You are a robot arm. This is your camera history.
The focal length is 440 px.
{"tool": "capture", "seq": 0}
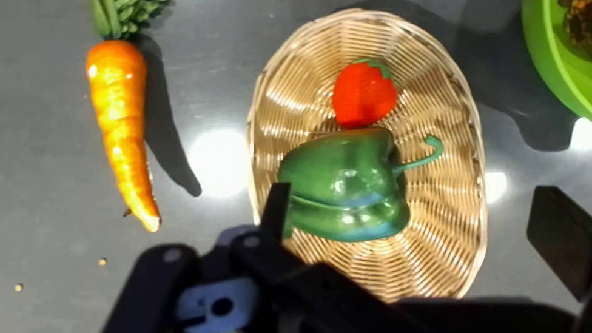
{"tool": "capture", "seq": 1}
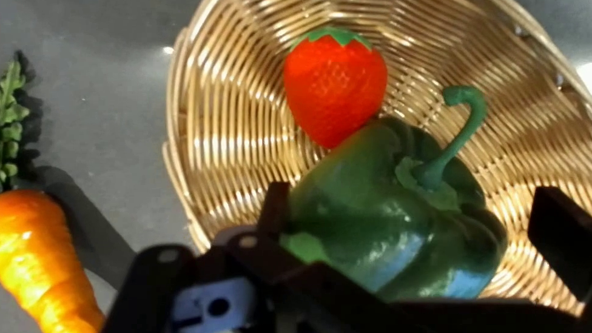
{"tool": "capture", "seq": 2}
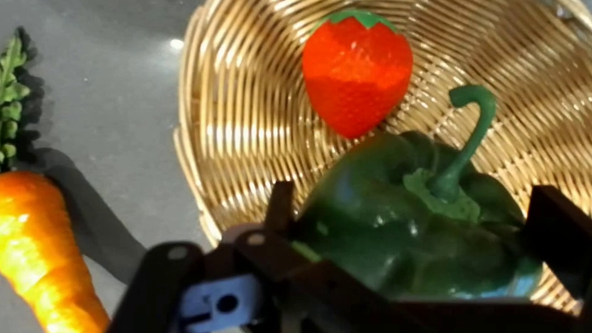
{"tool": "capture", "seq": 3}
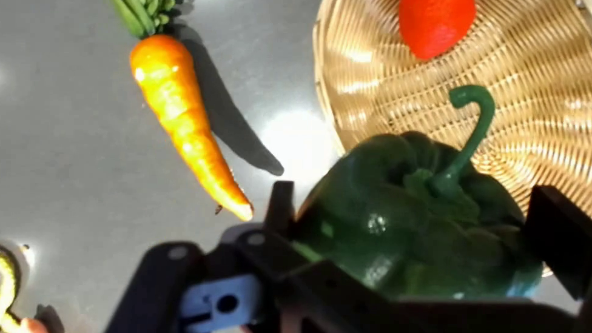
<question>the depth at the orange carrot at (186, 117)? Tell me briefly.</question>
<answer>Close to 297 mm.</answer>
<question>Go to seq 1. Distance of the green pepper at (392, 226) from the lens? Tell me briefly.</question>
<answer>Around 139 mm.</answer>
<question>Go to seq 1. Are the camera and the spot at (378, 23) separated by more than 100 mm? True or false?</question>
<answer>true</answer>
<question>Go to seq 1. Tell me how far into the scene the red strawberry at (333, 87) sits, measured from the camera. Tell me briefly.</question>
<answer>182 mm.</answer>
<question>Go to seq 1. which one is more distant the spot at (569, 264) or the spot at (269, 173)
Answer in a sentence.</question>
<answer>The spot at (269, 173) lies farther out.</answer>
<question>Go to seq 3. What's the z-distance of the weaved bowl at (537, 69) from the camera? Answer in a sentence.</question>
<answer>I'd estimate 271 mm.</answer>
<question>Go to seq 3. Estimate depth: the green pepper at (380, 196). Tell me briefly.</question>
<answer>Roughly 138 mm.</answer>
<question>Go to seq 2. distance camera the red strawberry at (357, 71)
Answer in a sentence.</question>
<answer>Its depth is about 171 mm.</answer>
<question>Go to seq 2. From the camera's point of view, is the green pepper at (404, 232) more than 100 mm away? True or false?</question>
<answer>true</answer>
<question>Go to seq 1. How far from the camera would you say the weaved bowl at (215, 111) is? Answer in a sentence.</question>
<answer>I'd estimate 195 mm.</answer>
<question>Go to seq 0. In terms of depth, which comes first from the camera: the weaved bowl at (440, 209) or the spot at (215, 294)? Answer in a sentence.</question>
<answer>Pretty sure it's the spot at (215, 294).</answer>
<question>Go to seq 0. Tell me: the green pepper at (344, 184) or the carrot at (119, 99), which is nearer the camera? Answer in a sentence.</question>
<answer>The closer one is the green pepper.</answer>
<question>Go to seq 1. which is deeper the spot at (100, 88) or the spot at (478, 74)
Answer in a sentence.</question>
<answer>I think the spot at (100, 88).</answer>
